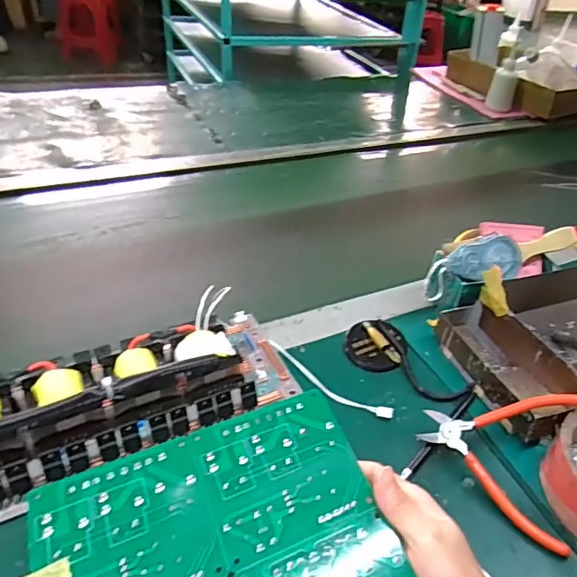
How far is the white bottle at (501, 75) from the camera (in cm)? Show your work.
Endpoints: (514, 45), (499, 113)
True span ≈ 17.2 cm
Apparent span = √((514 − 499)² + (113 − 45)²) = 70 px
Focal length ≈ 520 px
Distance = focal length × true span ÷ apparent span = 520 × 17.2 ÷ 70 = 127.8 cm
